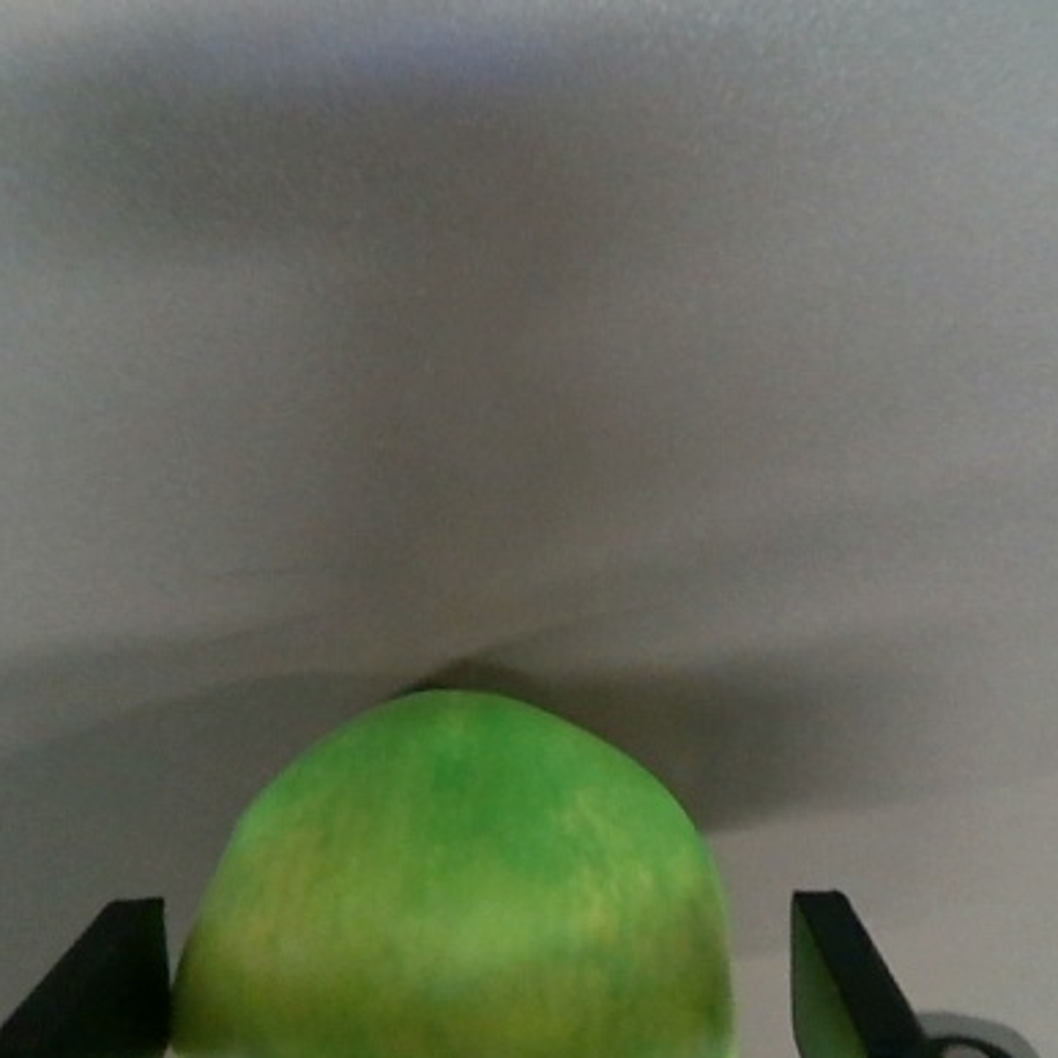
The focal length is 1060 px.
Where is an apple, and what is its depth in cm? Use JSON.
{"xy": [455, 974], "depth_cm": 12.8}
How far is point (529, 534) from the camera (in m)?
0.162
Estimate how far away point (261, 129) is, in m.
0.136
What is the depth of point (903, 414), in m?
0.153
